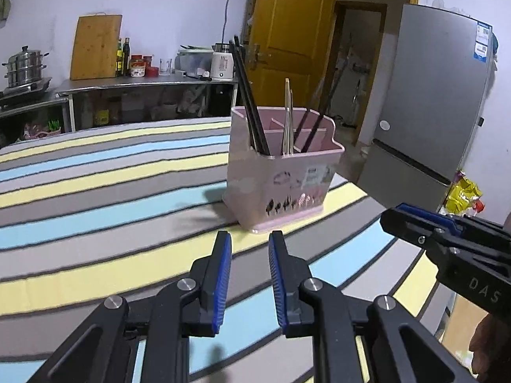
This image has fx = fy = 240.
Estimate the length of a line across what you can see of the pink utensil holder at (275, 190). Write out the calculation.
True span ≈ 15.4 cm
Edge pixels: (227, 165), (333, 175)
Span in pixels = √((333 − 227)² + (175 − 165)²) = 106 px
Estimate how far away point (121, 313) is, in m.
0.059
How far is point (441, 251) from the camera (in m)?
0.098
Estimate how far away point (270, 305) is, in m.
0.219
